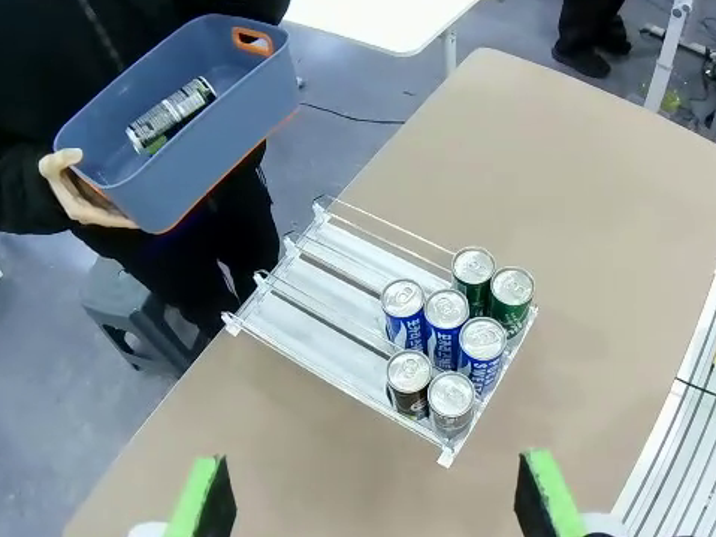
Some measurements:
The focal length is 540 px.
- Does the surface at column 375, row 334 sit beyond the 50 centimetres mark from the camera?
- Yes.
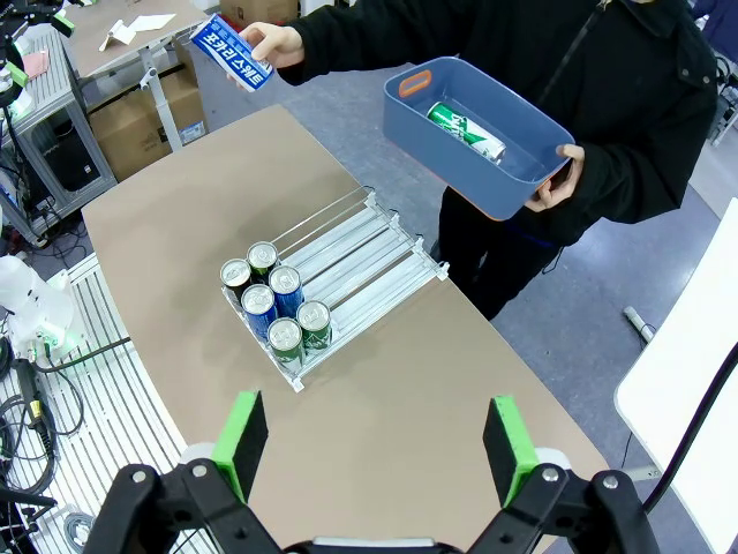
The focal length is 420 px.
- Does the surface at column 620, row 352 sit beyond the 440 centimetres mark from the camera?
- No.
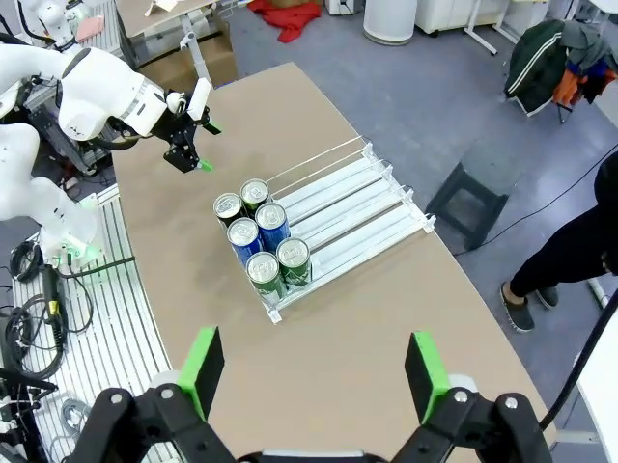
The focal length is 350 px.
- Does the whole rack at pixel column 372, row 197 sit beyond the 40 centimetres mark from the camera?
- Yes.
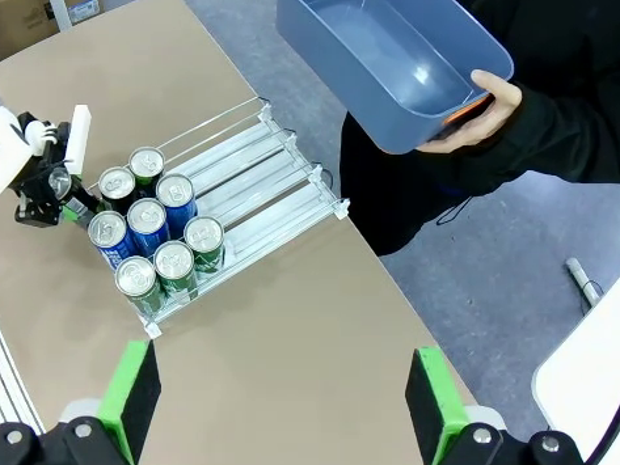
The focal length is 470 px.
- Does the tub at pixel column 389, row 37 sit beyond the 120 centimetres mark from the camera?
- No.
